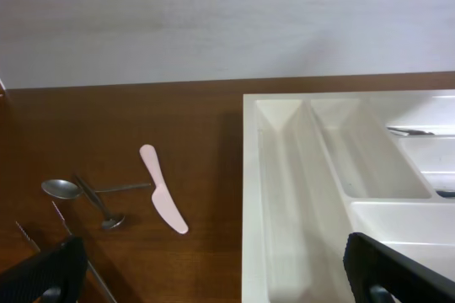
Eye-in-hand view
In a right-to-left scan of the image, is the utensil at [112, 221] met before or after the midpoint?
after

If this photo were printed as a transparency, would the handle at [147, 152] appear on the right or left when viewed face-down?
right

